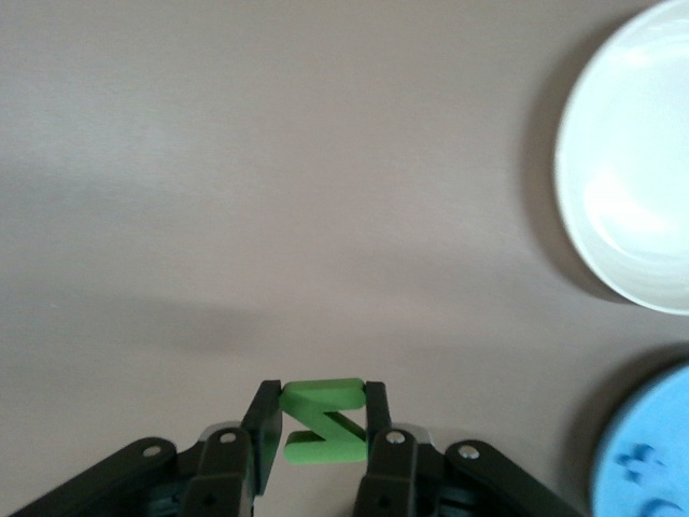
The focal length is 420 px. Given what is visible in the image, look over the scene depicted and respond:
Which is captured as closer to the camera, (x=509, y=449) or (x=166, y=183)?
(x=166, y=183)

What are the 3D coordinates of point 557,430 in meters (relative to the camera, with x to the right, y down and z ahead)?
(0.153, 0.123, 0.303)

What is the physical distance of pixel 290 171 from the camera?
0.266 metres

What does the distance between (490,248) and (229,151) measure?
0.597 feet

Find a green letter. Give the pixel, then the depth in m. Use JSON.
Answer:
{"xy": [323, 421], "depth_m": 0.149}

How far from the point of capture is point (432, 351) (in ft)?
0.945

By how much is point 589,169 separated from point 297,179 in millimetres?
190

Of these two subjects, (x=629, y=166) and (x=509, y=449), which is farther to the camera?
(x=509, y=449)

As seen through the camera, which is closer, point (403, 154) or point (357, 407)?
point (357, 407)

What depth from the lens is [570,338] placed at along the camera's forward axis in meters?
0.295

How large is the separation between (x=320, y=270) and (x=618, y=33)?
0.230 metres

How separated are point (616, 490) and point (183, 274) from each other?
34.7 cm

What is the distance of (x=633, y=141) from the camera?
27.3 cm

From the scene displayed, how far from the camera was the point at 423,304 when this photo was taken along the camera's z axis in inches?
11.15

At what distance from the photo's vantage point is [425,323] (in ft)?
0.935

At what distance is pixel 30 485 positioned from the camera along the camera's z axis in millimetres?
279

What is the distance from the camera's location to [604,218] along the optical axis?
0.276 meters

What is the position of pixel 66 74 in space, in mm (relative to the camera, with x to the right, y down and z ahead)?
(-170, -113, 249)
